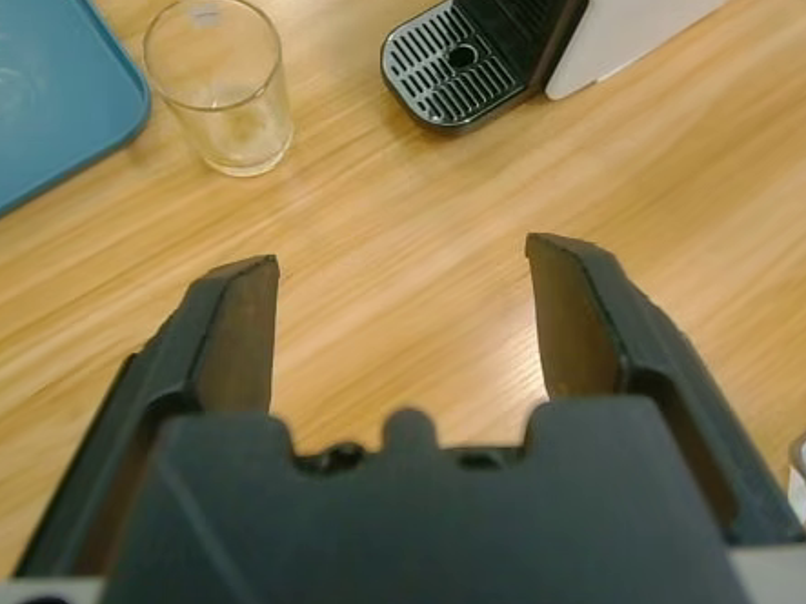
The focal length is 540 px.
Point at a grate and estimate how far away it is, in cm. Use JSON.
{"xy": [443, 66], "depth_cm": 36.0}
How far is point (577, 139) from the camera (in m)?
0.377
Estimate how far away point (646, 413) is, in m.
0.059
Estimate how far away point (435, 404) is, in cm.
32.9
